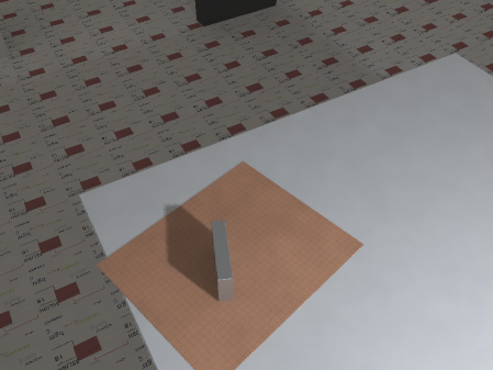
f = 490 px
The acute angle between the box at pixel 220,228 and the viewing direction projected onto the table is 8 degrees.
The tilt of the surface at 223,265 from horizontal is 0 degrees.
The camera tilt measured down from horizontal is 47 degrees.
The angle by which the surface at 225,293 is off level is 90 degrees.
